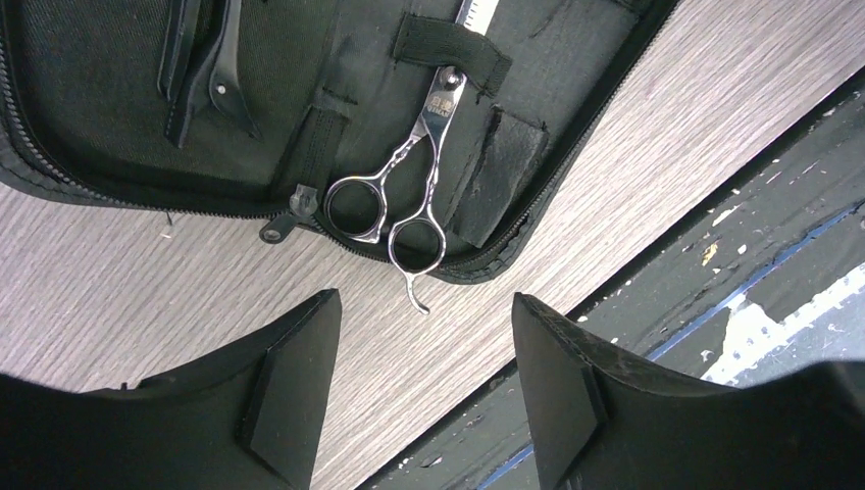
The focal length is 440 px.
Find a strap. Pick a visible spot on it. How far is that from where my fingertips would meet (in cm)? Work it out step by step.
Where the fingertips would meet: pixel (423, 300), depth ≈ 14.9 cm
Strap: pixel (437, 43), depth ≈ 15.6 cm
Ahead = object depth − fingertip depth = 15.6 − 14.9 = 0.7 cm
Right of the fingertips ≈ 0.5 cm
Down from the fingertips ≈ -9.0 cm
Distance = √(ahead² + right² + down²) = √(0.7² + 0.5² + (-9.0)²) = 9.0 cm
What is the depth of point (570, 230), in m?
0.214
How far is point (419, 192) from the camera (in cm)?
18.3
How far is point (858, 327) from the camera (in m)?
0.284
